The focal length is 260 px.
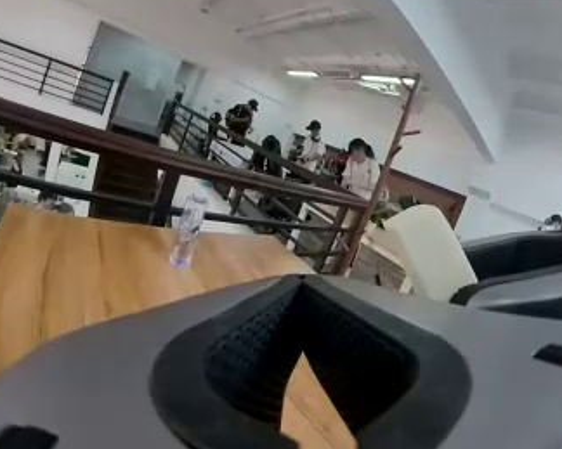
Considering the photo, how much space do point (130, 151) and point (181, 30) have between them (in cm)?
553.8

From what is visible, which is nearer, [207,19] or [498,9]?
[498,9]

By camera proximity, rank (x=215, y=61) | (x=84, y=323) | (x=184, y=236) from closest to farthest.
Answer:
(x=84, y=323) → (x=184, y=236) → (x=215, y=61)

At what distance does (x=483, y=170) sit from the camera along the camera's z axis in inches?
139.60

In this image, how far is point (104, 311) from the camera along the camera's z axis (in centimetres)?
48.1

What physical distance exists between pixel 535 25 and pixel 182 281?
363.9cm

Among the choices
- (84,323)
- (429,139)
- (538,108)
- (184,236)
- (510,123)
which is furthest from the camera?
(429,139)

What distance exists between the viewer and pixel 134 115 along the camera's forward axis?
552.6 centimetres

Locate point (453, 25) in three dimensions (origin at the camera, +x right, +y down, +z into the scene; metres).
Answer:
(1.285, -1.400, 1.319)

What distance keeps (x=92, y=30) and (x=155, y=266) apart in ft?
19.301

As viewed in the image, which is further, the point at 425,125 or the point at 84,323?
the point at 425,125

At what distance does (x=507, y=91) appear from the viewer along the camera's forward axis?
256.5 cm

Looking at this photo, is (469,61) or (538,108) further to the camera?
(538,108)

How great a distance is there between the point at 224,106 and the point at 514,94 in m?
5.454

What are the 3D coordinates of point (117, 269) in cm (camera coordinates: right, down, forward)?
(-38.4, 12.1, 59.4)

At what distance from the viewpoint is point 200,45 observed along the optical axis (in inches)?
190.02

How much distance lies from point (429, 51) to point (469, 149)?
331.6 cm

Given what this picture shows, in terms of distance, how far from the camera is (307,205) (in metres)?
2.210

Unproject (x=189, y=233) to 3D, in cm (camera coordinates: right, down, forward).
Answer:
(-23.0, 2.7, 67.1)

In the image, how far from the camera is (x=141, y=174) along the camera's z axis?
4514mm

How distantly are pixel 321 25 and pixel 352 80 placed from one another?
3.975ft

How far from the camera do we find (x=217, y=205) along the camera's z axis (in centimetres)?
307.0

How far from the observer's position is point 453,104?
6.188 feet
